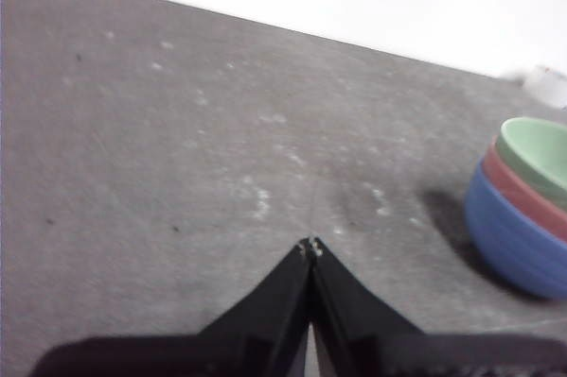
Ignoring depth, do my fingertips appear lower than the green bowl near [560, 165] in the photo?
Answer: Yes.
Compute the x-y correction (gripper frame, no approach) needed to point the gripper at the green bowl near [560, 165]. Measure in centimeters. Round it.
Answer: 24 centimeters right, 7 centimeters down.
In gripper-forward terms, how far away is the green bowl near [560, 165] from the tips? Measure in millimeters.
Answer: 277 millimeters.
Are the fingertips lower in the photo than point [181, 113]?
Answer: Yes.
